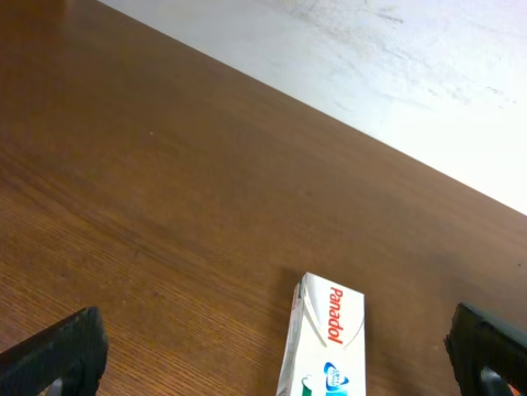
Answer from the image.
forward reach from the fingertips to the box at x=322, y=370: 8.2 cm
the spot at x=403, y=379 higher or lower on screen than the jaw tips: lower
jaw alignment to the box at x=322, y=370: 2.6 cm to the right, then 12.2 cm down
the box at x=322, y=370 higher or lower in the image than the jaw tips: lower
